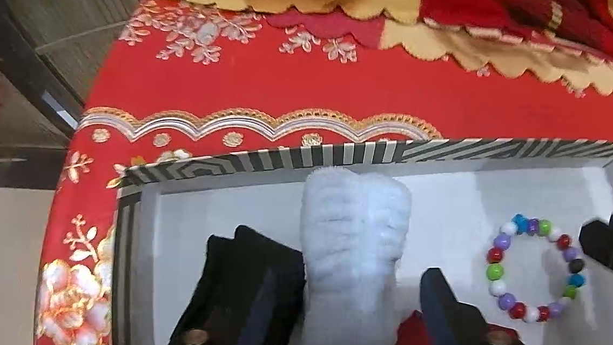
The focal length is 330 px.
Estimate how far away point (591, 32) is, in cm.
24.4
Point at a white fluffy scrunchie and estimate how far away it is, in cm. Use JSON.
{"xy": [354, 217], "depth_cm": 13.8}
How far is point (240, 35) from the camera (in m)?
0.231
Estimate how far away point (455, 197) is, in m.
0.187
